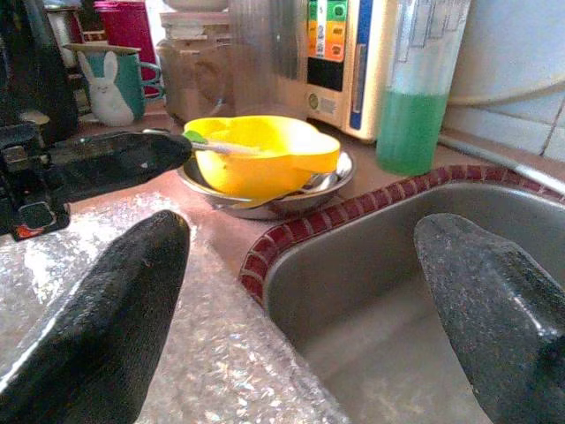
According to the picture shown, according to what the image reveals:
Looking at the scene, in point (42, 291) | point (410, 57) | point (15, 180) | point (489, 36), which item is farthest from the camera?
point (489, 36)

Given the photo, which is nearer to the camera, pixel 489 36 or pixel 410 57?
pixel 410 57

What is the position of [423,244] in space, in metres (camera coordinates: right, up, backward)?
(0.037, -0.010, -0.092)

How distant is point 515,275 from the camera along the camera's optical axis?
0.214 ft

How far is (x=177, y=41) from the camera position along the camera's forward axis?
1.434ft

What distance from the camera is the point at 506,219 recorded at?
374 mm

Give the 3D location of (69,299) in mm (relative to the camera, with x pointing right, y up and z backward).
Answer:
(-37, -16, -61)

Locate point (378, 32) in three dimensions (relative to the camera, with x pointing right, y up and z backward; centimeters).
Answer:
(9.4, 17.1, -34.8)

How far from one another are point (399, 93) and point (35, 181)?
11.86 inches

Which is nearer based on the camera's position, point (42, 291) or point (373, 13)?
point (42, 291)

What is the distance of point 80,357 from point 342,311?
1.063 ft

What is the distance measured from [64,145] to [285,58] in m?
0.312

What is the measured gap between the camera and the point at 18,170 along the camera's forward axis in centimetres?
16.8

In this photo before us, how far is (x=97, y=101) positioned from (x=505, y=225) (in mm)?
530

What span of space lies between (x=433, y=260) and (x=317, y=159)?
0.631 feet

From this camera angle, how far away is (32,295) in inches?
7.72

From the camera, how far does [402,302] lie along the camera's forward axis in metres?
0.401

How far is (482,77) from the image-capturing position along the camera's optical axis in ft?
1.472

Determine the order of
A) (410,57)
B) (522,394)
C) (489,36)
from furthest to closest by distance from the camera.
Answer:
(489,36)
(410,57)
(522,394)

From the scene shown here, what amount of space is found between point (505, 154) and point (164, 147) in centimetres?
39.9

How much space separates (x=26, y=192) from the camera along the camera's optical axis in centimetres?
17.3

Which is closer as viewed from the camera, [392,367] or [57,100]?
[392,367]

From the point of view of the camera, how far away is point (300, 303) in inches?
12.12
